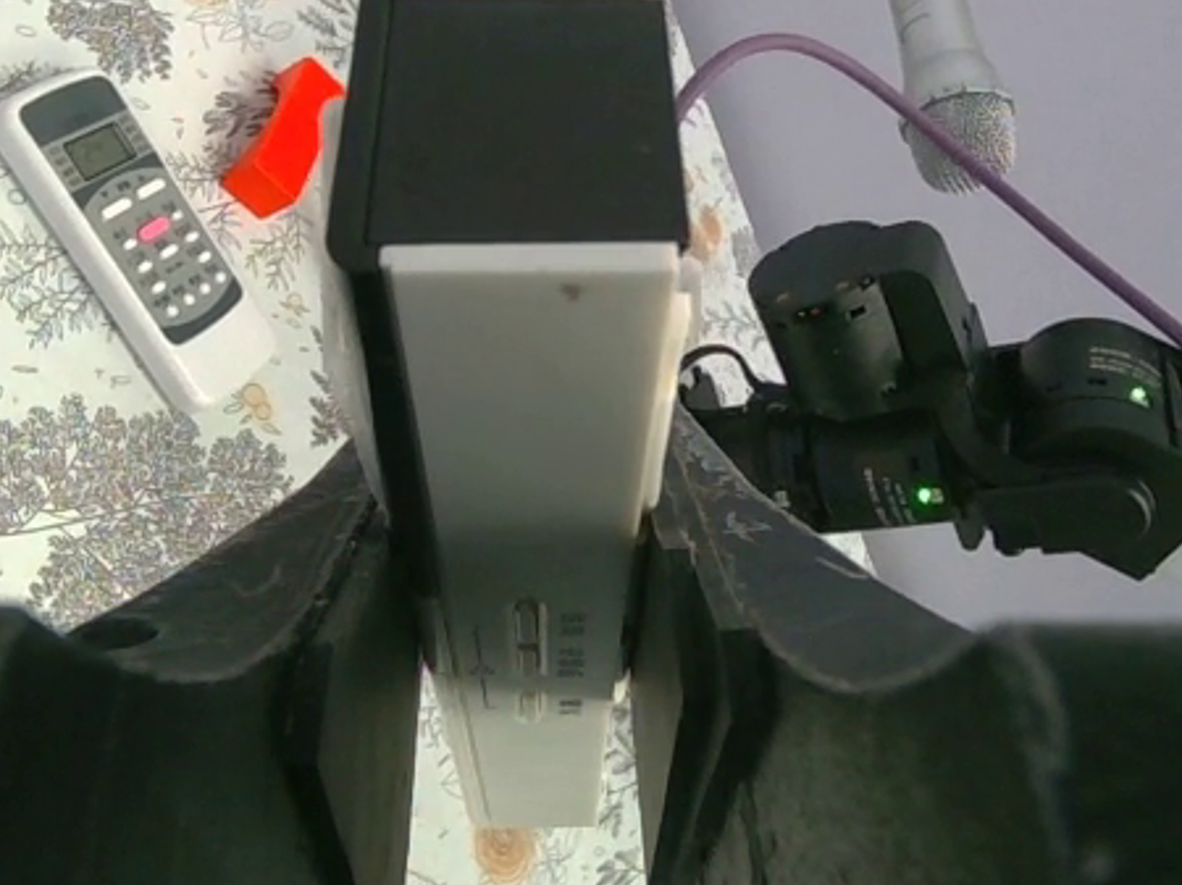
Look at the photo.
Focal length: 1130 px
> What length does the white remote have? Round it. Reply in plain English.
About 13 cm.
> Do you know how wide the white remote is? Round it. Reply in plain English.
5 cm or so.
